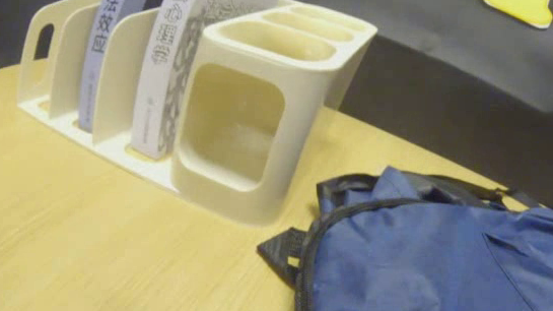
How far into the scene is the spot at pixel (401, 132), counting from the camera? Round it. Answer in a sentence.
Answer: The depth is 64 cm.
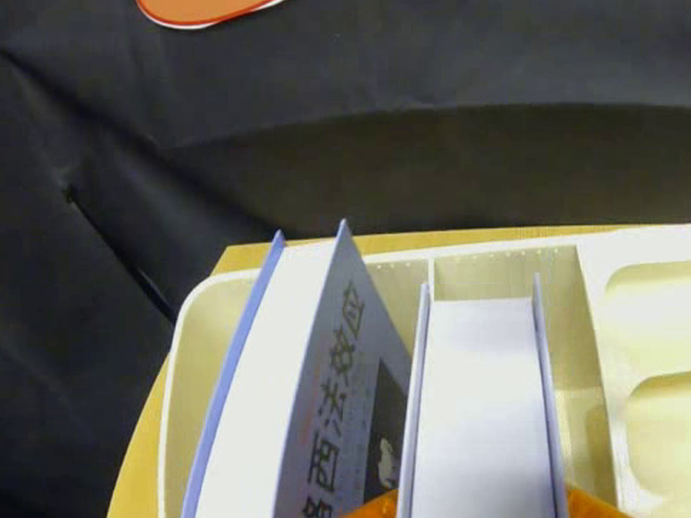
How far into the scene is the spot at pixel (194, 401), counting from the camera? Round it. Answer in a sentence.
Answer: The depth is 26 cm.
